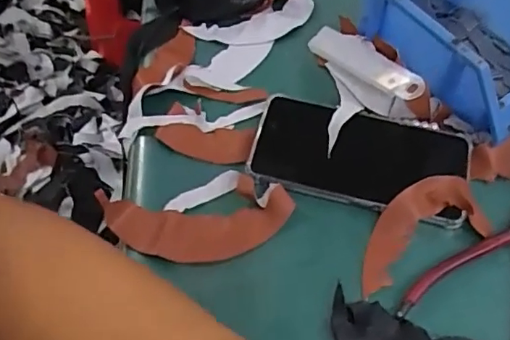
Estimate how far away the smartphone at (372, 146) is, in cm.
41.0
